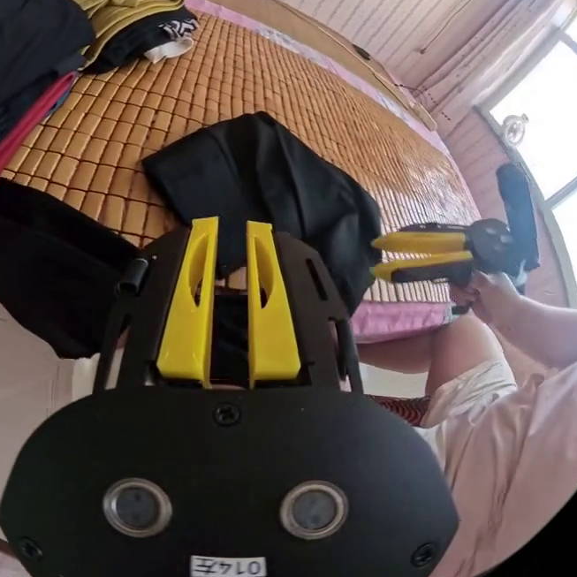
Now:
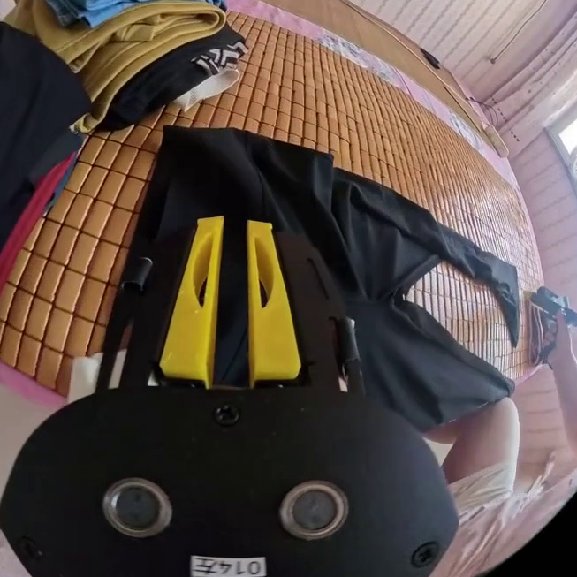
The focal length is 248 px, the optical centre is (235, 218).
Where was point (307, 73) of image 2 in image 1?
[245, 51]
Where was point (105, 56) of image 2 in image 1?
[103, 13]
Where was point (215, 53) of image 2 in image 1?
[176, 24]
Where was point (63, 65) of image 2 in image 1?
[81, 10]
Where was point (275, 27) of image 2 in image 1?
[219, 20]
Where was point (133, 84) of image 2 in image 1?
[120, 36]
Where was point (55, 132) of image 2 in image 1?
[75, 47]
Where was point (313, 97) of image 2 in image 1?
[250, 66]
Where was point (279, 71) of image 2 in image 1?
[223, 48]
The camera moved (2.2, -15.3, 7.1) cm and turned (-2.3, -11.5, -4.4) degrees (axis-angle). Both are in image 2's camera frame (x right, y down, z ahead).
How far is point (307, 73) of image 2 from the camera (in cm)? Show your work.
In image 1: (245, 51)
Lens distortion: too large to triangulate
Depth ≈ 48.3 cm
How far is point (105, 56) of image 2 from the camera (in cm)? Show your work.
In image 1: (103, 13)
Lens distortion: too large to triangulate
Depth ≈ 21.3 cm
